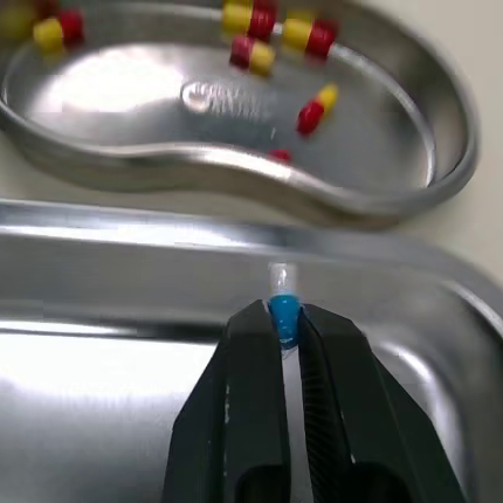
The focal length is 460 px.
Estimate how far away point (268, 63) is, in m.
0.20
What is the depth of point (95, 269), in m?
0.12
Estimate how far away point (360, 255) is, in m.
0.13
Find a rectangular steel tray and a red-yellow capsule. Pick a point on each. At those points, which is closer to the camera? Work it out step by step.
Rectangular steel tray: at (47, 332), depth ≈ 12.6 cm
Red-yellow capsule: at (253, 55), depth ≈ 19.4 cm
Comparison: 12.6 < 19.4
Closer: rectangular steel tray
